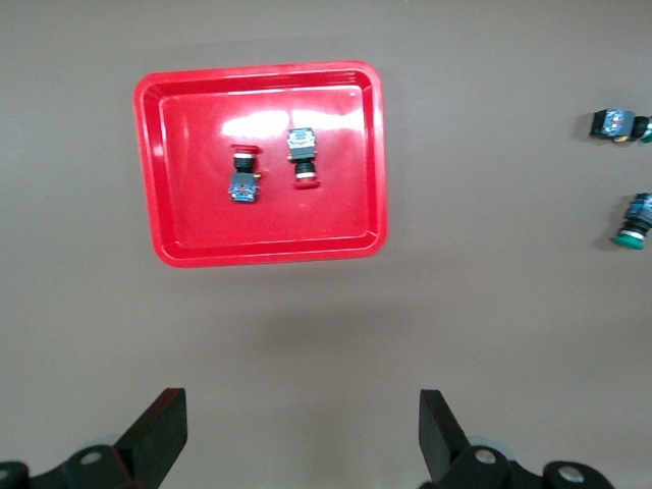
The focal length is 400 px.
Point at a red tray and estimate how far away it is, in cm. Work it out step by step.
Pixel: (194, 114)
Edge pixels: (143, 171), (384, 157)
Size in the image = √((384 − 143)² + (171 − 157)²) = 241 px
Physical size ≈ 32.9 cm
Depth = focal length × physical size / size in the image = 400 × 32.9 / 241 = 54.6 cm
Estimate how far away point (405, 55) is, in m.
0.541
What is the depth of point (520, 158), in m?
0.567
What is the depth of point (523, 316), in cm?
60.8
